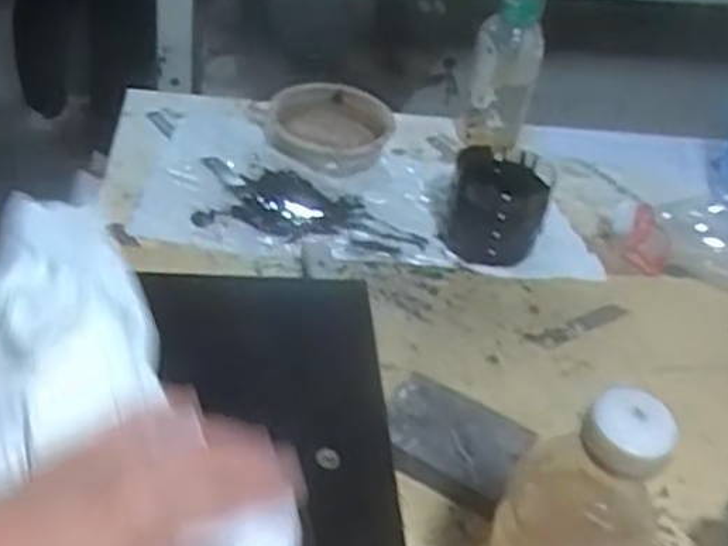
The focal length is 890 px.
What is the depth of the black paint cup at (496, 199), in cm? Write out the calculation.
Edge pixels: (489, 147), (489, 267)
True size ≈ 10.8 cm
Size in pixels = 267 − 147 = 120 px
Depth = focal length × true size / size in pixels = 890 × 10.8 / 120 = 80.1 cm
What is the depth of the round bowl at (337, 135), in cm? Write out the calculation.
Edge pixels: (264, 127), (395, 127)
True size ≈ 13.1 cm
Size in pixels = 395 − 264 = 131 px
Depth = focal length × true size / size in pixels = 890 × 13.1 / 131 = 89.0 cm
